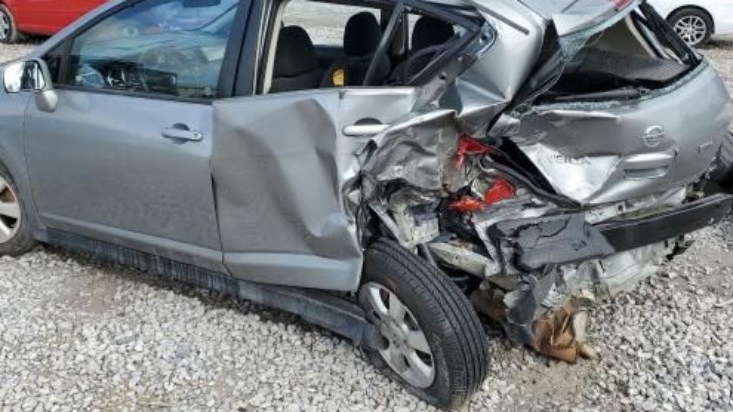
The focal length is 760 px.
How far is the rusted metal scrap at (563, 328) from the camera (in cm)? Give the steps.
Edges: (531, 348), (593, 349)
True size ≈ 27.5 cm
Apparent size = √((593 − 531)² + (349 − 348)²) = 62 px
Depth = focal length × true size / apparent size = 760 × 27.5 / 62 = 337.1 cm
